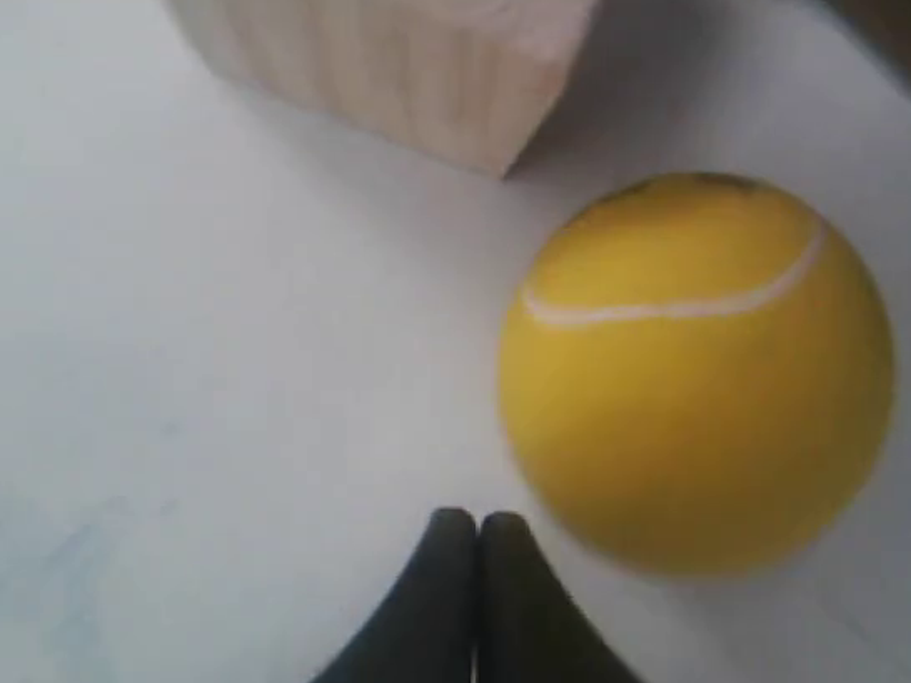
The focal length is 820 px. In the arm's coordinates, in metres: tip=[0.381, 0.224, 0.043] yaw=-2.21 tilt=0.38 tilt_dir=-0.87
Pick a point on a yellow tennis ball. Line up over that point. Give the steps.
Yellow tennis ball: at (698, 374)
Where the gripper would land: (458, 533)
Gap right in the image ≈ 0.029 m
Gap up in the image ≈ 0.030 m
Image right, in the arm's axes = (cos(yaw), sin(yaw)) = (cos(-2.21), sin(-2.21)) = (-0.597, -0.803)
Image up, in the arm's axes = (-sin(yaw), cos(yaw)) = (0.803, -0.597)
Move = gap right × image right + gap up × image up = 0.029 × (-0.597, -0.803) + 0.030 × (0.803, -0.597) = (0.007, -0.041) m
New position = tip + move = (0.381, 0.224) + (0.007, -0.041) = (0.388, 0.183) m
Length of the move = √(0.007² + (-0.041)²) = 0.042 m
Lined up before moving (within 0.02 m)? 0.042 ≥ 0.02, so no
